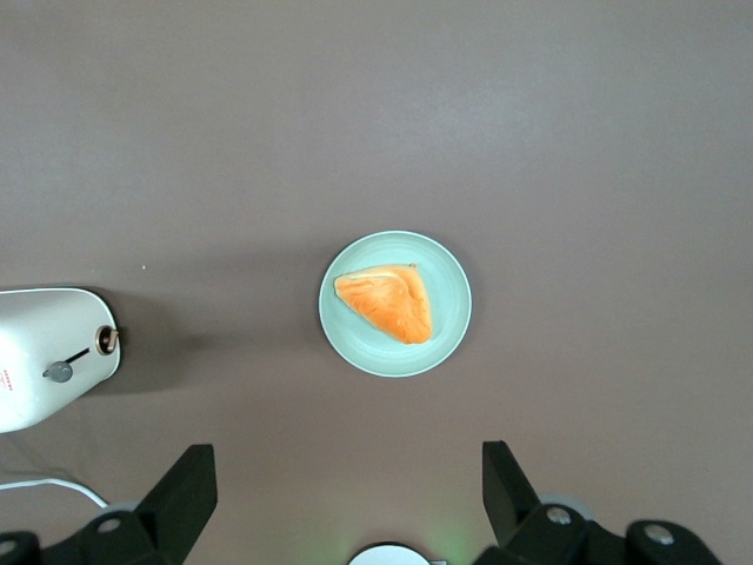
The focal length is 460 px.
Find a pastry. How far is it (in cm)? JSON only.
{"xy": [386, 304], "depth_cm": 57.4}
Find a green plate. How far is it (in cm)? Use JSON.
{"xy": [453, 323], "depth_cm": 61.1}
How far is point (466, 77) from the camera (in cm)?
55.7
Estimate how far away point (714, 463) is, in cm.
67.1
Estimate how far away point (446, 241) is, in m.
0.600
